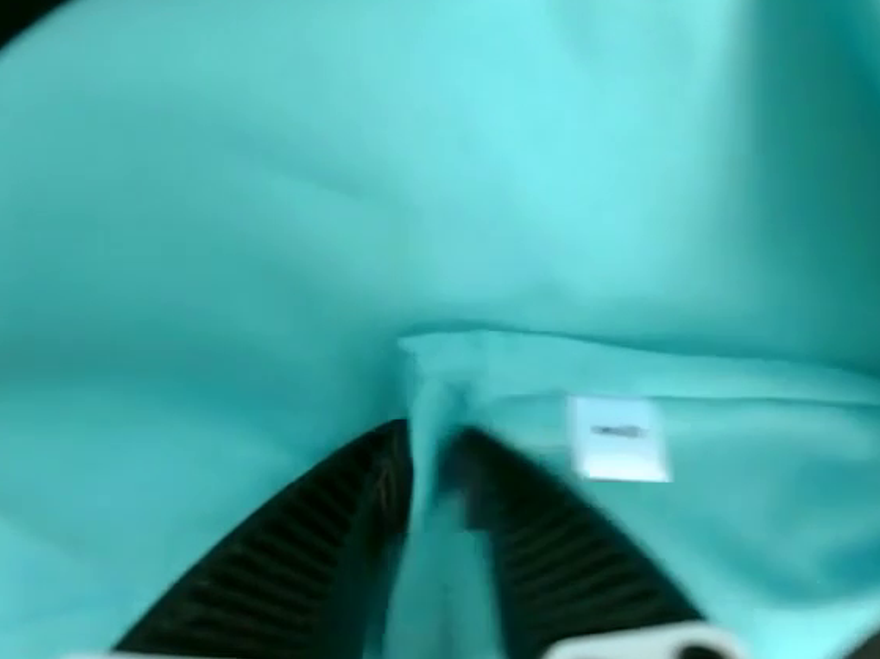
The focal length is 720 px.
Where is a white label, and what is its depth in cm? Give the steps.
Position in the image: (620, 440)
Opposite edges: (571, 439), (663, 439)
Apparent span = 663 - 571 = 92 px
True span ≈ 1.8 cm
Depth = focal length · true span / apparent span = 720 · 1.8 / 92 = 14.1 cm
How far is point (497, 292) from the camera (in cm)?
13.7
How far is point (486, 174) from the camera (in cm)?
13.0
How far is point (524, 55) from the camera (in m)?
0.125
